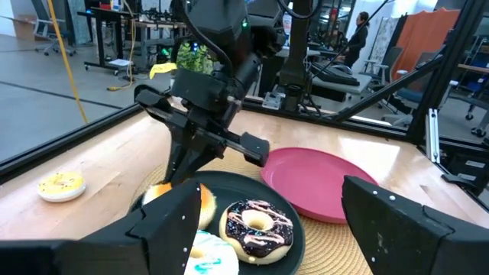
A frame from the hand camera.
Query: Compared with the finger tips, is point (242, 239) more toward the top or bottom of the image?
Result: bottom
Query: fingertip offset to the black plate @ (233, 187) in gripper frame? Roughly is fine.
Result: left: 0.03 metres / down: 0.13 metres / forward: 0.22 metres
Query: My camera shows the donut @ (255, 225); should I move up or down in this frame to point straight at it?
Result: down
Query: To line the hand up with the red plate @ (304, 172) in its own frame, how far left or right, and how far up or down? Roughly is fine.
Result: right: 0.09 metres / down: 0.15 metres
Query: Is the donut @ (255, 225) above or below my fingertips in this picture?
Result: below
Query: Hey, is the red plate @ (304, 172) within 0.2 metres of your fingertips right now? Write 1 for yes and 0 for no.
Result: 0
